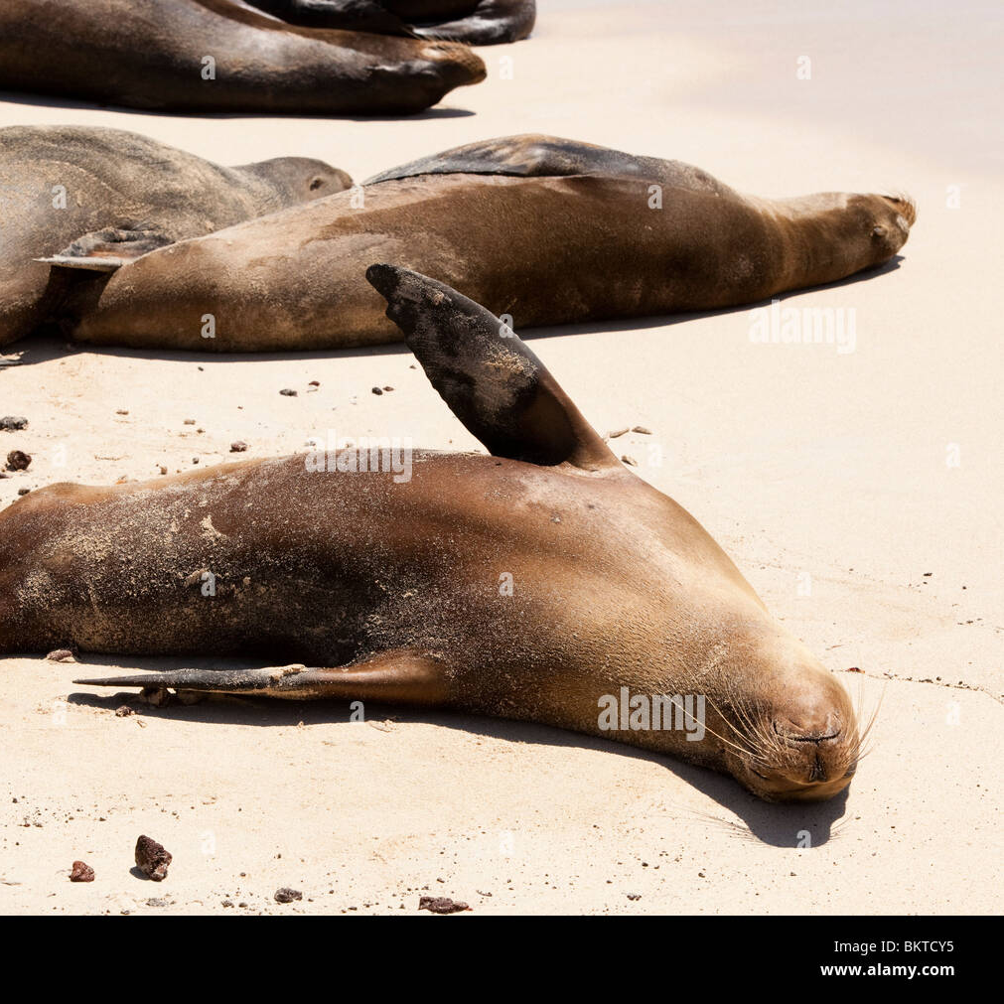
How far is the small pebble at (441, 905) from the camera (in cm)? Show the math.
Endpoints: (418, 903), (470, 908)
Physical span ≈ 10.4 cm
Span in the image = √((470 - 418)² + (908 - 903)²) = 52 px
Focal length ≈ 1620 px
Depth = focal length · physical span / span in the image = 1620 · 10.4 / 52 = 324.0 cm
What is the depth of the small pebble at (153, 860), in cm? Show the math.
Endpoints: (151, 838), (151, 880)
Physical span ≈ 8.8 cm
Span in the image = 880 - 838 = 42 px
Depth = focal length · physical span / span in the image = 1620 · 8.8 / 42 = 339.4 cm
